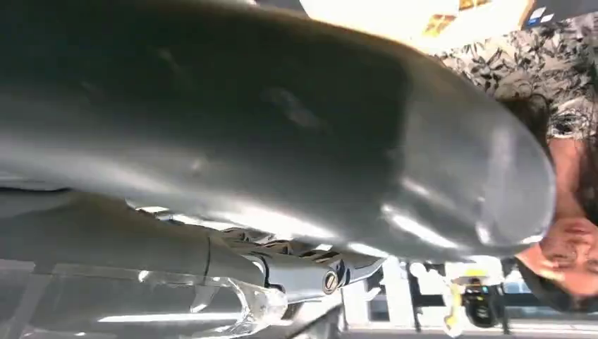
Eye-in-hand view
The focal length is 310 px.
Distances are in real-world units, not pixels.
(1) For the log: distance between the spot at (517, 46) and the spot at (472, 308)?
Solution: 147.4 centimeters or so.
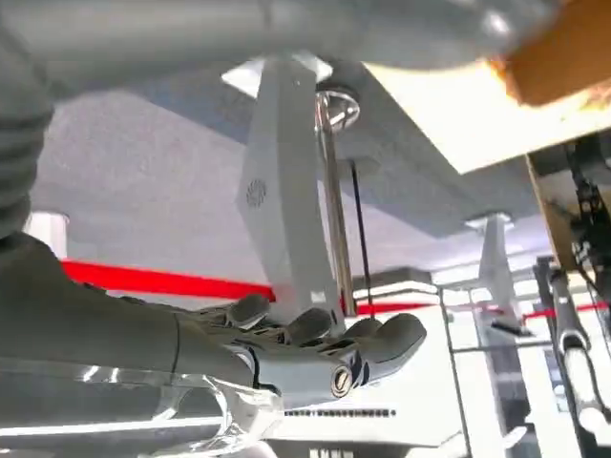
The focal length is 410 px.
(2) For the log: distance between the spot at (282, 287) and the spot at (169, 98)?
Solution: 95.8 centimeters or so.
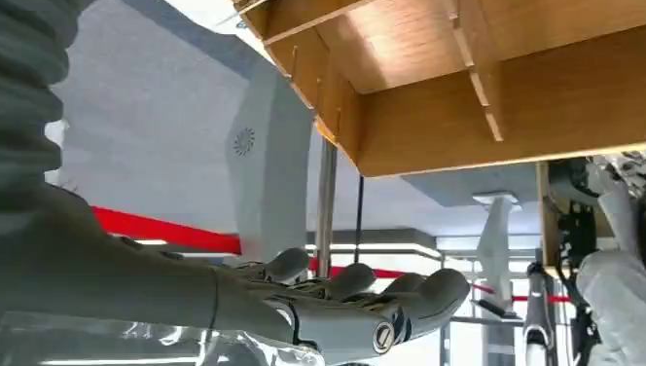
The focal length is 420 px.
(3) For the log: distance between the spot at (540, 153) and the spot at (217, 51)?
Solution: 174.2 centimeters or so.
